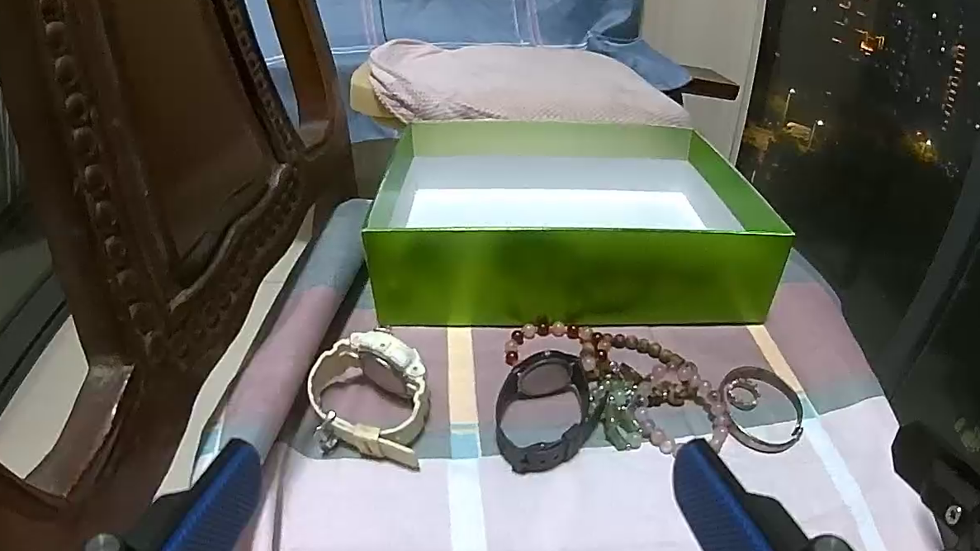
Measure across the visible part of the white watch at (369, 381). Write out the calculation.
Actual span ≈ 6.3 cm
Endpoints: (358, 450), (379, 329)
Apparent span = √((379 - 358)² + (450 - 329)²) = 123 px
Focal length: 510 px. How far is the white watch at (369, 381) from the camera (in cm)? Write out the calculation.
Depth = focal length × actual span / apparent span = 510 × 6.3 / 123 = 26.1 cm
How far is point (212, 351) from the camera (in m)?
0.211
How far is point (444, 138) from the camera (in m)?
0.454
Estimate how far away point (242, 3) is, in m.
0.241
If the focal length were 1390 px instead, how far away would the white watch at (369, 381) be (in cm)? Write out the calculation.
Depth = focal length × actual span / apparent span = 1390 × 6.3 / 123 = 71.2 cm
